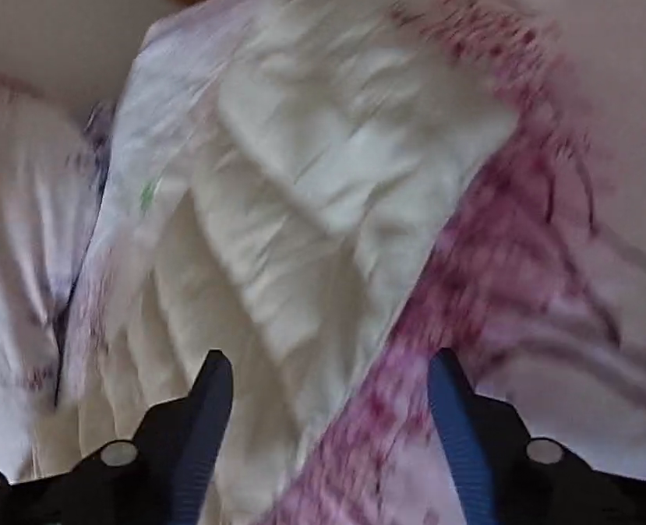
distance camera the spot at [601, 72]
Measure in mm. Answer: 114 mm.
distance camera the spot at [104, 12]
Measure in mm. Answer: 413 mm.
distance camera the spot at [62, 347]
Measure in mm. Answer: 383 mm.
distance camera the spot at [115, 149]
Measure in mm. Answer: 385 mm.
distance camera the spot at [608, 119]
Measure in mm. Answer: 111 mm.
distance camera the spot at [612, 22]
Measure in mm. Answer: 112 mm.
